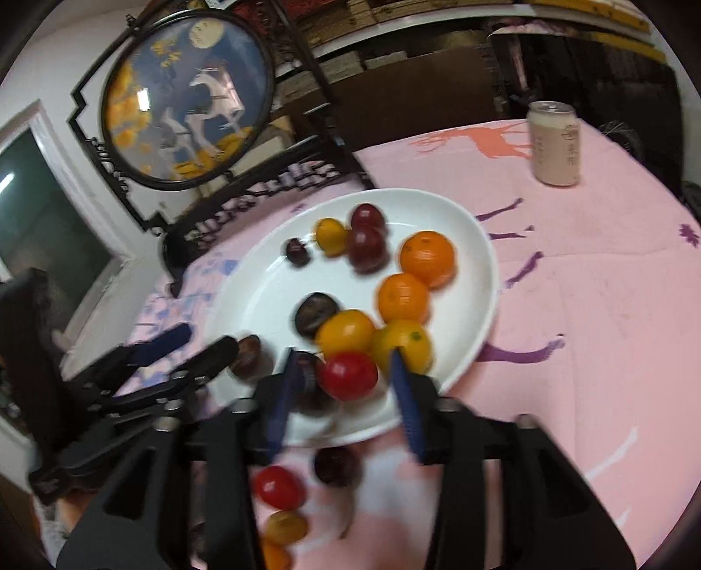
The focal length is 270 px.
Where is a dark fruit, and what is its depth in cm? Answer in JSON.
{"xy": [317, 307], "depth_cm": 20.0}
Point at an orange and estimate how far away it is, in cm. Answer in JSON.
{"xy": [427, 256], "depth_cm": 18.0}
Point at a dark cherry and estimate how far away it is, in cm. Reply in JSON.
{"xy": [295, 250], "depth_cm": 27.4}
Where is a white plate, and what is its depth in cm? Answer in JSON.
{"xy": [259, 299], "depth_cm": 27.4}
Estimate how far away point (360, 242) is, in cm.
22.1
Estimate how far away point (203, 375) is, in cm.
13.0
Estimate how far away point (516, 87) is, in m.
0.586
